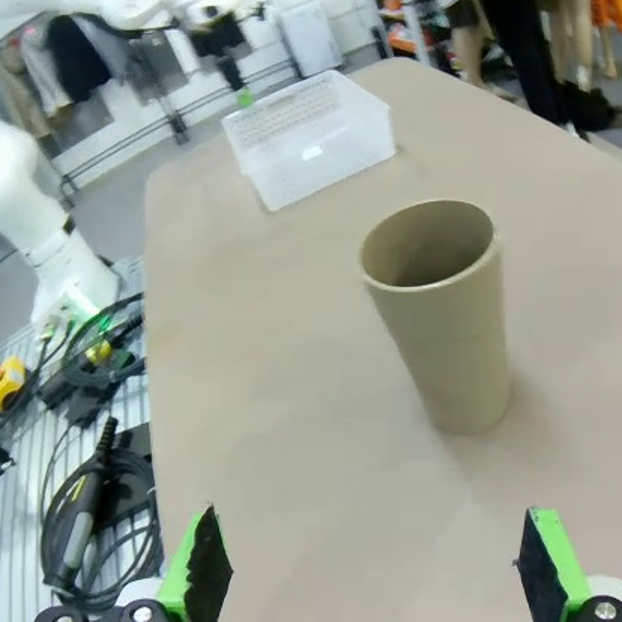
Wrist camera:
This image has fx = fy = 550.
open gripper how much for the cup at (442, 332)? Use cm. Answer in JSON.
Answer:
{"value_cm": 7.0}
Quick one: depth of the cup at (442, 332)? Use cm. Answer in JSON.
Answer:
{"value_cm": 31.3}
